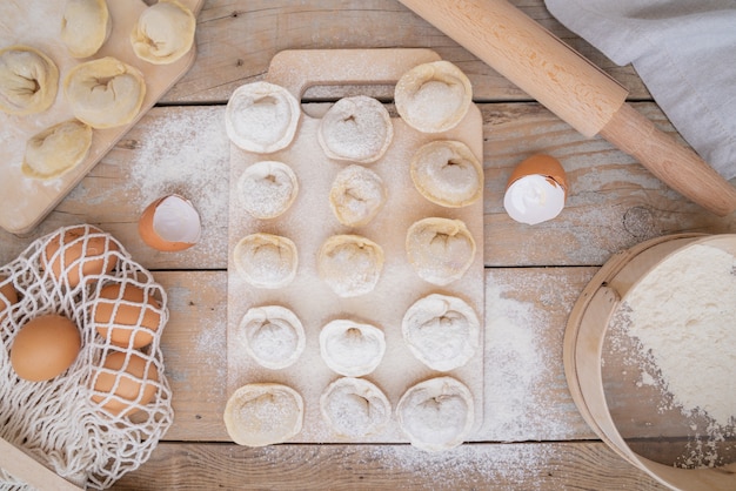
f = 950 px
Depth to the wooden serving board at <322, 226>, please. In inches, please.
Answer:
around 28.2 inches
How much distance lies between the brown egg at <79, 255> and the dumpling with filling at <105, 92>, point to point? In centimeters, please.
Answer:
around 12.2 centimeters
